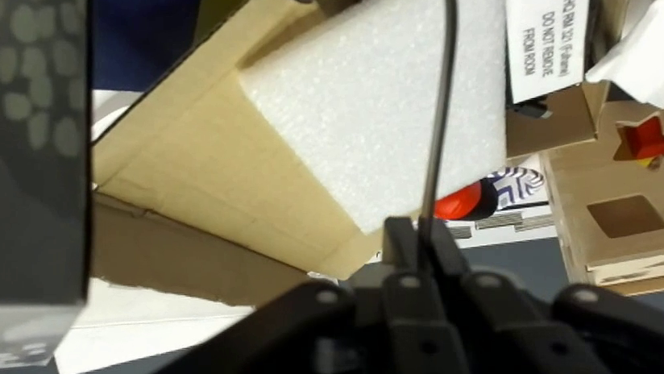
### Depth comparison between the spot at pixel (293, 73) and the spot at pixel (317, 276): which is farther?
the spot at pixel (317, 276)

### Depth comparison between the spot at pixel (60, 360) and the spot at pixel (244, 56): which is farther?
the spot at pixel (60, 360)

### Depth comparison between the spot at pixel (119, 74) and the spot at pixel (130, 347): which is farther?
the spot at pixel (130, 347)

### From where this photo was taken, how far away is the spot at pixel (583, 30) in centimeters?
28.8 cm

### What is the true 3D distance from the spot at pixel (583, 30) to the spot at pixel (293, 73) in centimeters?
14.8 cm

